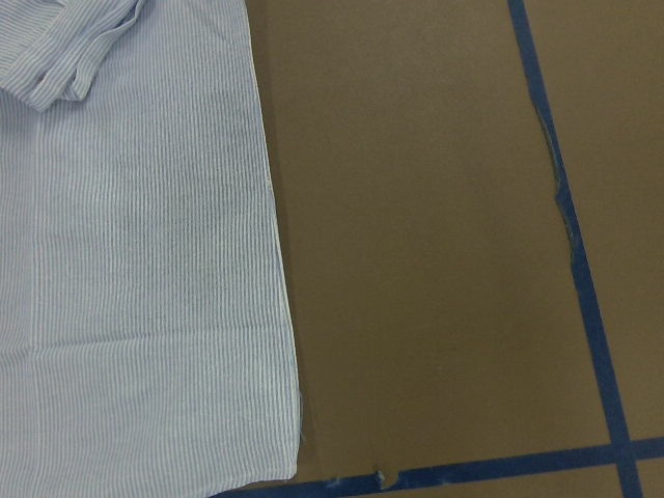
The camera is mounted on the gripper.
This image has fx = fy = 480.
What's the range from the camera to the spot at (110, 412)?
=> 28 cm.
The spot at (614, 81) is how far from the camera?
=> 29 cm.
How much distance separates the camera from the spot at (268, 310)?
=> 28 cm.
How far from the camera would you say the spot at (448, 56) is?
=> 30 cm.
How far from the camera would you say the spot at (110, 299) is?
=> 29 cm.
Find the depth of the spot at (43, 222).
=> 30 cm.
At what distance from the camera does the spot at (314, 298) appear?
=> 28 cm.
